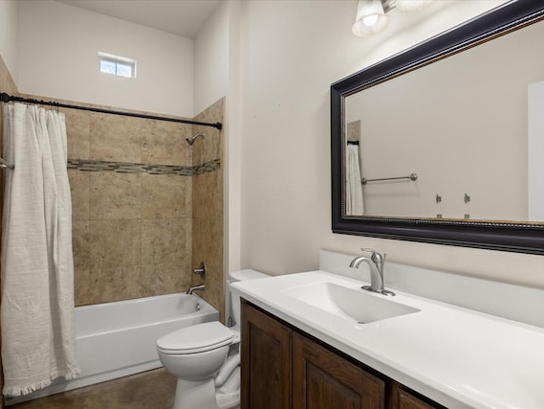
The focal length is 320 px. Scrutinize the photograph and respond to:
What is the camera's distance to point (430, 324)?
2.97 feet

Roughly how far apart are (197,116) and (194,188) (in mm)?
710

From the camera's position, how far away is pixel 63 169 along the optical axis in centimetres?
207

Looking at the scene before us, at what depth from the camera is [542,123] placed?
3.04 ft

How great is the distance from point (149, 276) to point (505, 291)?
2.80 m

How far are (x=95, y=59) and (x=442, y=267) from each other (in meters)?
3.13

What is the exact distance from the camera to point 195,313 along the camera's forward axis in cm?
270

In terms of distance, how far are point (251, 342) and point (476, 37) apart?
4.35 ft

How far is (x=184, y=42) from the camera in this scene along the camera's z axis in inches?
127

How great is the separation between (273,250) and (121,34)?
2.46m

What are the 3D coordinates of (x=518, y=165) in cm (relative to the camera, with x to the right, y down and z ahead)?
(73, -12, 97)

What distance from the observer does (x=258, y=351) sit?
123 cm

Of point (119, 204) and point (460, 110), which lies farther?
point (119, 204)

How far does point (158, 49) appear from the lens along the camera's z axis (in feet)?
10.2

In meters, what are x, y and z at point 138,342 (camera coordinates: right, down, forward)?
(-1.00, 1.03, 2.38)

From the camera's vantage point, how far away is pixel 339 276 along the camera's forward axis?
1527 millimetres

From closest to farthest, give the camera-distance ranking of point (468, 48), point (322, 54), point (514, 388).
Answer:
point (514, 388), point (468, 48), point (322, 54)

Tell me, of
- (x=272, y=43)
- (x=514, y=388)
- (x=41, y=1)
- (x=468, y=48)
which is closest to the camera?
(x=514, y=388)

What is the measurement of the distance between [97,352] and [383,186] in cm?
222

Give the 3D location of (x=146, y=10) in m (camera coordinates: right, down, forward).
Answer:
(-1.08, -1.68, 2.76)

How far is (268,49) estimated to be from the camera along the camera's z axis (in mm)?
2162

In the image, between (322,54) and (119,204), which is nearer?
(322,54)
